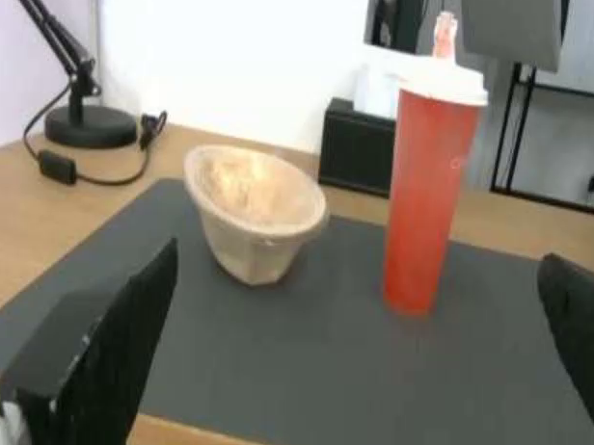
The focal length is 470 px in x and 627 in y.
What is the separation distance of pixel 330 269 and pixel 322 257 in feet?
0.082

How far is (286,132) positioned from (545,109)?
2.480 meters

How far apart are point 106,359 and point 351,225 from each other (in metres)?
0.574

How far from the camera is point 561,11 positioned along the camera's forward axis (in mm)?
1819

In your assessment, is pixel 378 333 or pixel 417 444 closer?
pixel 417 444

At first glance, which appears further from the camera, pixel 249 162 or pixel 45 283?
pixel 249 162

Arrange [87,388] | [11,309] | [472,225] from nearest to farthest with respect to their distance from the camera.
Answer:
[87,388]
[11,309]
[472,225]

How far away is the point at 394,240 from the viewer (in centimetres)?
46.8

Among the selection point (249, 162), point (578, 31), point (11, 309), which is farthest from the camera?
point (578, 31)

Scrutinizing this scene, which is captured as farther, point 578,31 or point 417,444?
point 578,31

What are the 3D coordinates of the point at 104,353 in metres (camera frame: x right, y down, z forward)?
(-0.038, 0.019, 0.092)

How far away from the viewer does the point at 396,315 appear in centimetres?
47.5

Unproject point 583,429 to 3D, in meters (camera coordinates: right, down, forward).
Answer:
(0.237, 0.128, 0.363)

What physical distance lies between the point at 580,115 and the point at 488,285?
2.776m

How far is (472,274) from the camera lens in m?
0.576

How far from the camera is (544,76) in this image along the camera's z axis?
2746 millimetres

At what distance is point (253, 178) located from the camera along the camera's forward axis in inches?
23.50

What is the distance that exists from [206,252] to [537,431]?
35.7 cm

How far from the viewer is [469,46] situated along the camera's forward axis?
7.095 feet

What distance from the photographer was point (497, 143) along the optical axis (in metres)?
2.945

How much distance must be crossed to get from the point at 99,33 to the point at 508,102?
8.261ft

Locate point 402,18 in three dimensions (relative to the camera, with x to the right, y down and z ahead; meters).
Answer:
(0.223, -0.322, 0.999)

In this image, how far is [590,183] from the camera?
2904mm
